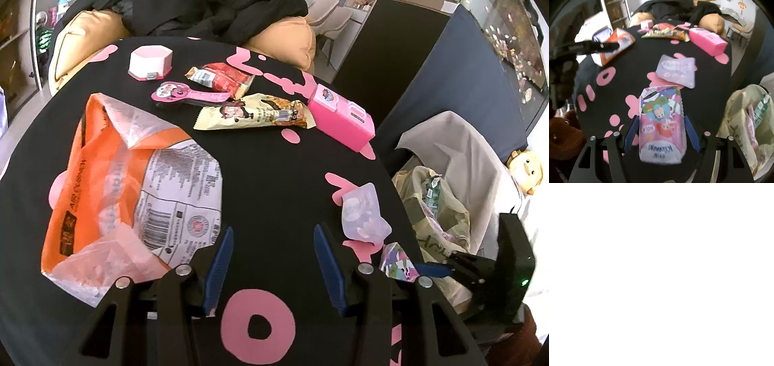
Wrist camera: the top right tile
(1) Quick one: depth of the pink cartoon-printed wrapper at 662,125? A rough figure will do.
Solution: Roughly 0.11 metres from the viewpoint.
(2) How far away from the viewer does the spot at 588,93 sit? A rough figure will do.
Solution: The depth is 0.16 metres.
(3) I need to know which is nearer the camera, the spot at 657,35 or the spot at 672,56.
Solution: The spot at 672,56 is in front.
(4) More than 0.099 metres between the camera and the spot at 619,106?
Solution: yes
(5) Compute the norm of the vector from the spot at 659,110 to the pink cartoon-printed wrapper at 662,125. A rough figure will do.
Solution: About 0.02 metres.
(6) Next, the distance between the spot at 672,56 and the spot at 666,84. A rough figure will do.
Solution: I get 0.09 metres.
